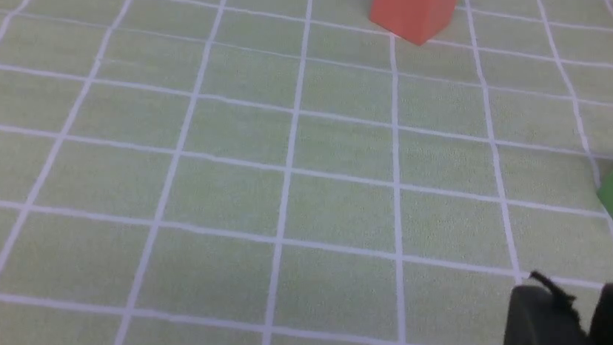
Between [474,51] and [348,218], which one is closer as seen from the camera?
[348,218]

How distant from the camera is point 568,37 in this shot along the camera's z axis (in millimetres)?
401

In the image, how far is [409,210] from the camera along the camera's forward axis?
28.2 cm

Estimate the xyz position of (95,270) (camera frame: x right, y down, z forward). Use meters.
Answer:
(-0.075, 0.035, 0.239)

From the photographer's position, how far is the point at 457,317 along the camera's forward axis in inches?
9.72

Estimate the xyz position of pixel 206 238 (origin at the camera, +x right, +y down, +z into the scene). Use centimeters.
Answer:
(-3.8, 2.5, 25.6)

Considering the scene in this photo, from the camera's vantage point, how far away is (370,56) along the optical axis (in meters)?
0.357

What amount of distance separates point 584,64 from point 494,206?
142 mm

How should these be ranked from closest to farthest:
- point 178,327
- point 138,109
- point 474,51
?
point 178,327
point 138,109
point 474,51

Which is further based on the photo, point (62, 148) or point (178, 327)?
point (62, 148)

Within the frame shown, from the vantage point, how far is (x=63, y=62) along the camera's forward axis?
0.316 meters

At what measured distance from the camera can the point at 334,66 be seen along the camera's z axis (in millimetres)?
346

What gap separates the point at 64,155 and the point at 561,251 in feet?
0.686

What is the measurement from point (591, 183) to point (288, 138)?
0.469 ft

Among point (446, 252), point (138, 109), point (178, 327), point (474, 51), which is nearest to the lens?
point (178, 327)

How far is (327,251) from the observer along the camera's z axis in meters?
0.260

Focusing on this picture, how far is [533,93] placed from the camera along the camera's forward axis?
0.355 meters

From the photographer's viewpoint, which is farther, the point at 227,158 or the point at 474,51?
the point at 474,51

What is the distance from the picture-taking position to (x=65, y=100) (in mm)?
299

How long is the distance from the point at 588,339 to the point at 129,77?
0.857ft

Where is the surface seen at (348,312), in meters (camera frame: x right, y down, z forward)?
(0.015, 0.050, 0.242)

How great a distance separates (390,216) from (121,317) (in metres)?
0.114

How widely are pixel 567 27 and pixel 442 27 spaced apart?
3.38 inches
